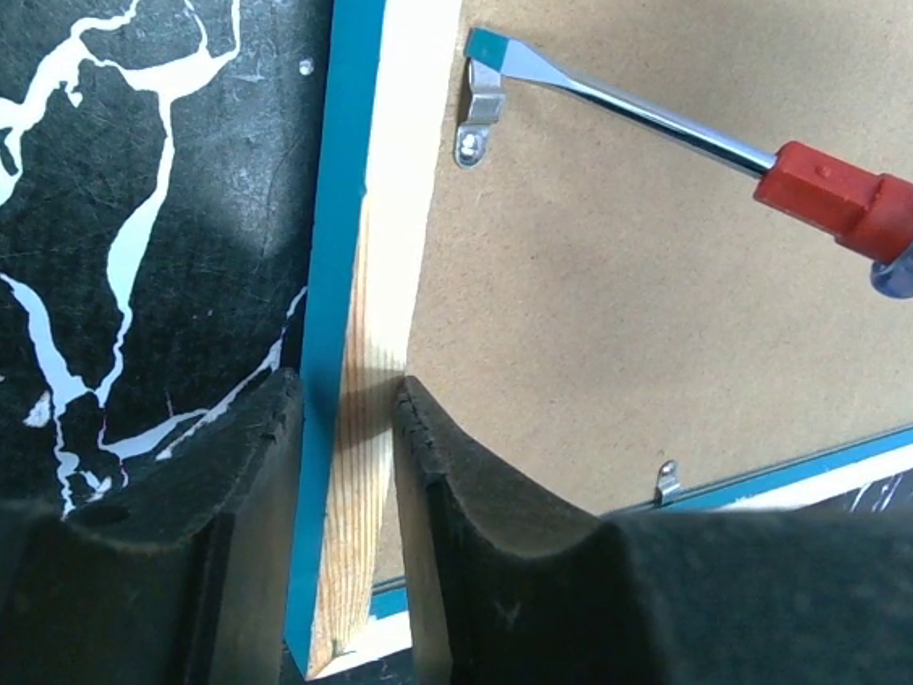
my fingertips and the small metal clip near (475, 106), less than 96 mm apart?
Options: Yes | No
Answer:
Yes
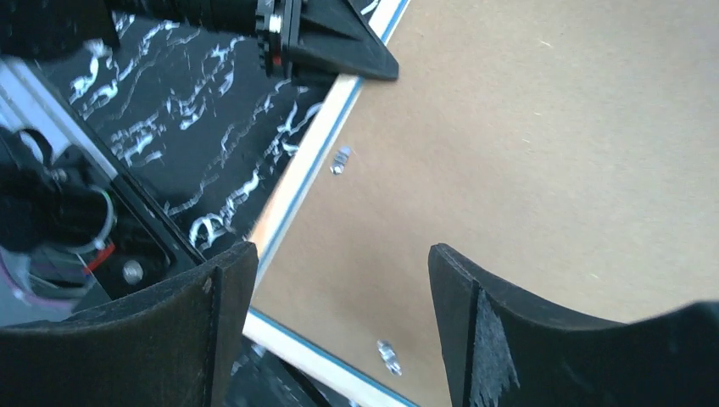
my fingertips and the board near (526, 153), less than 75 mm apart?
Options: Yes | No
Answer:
No
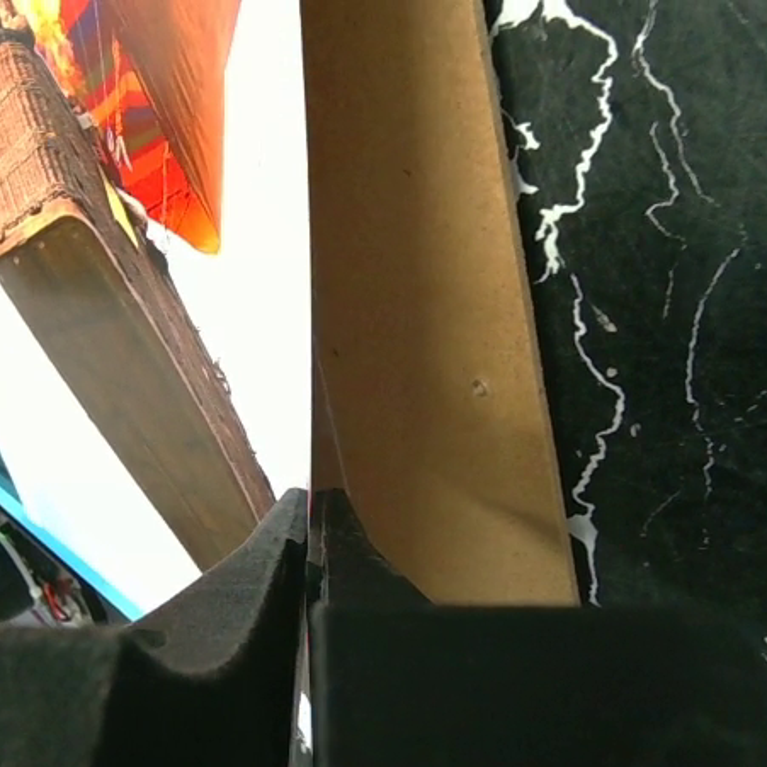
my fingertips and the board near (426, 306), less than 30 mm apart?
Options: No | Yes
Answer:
No
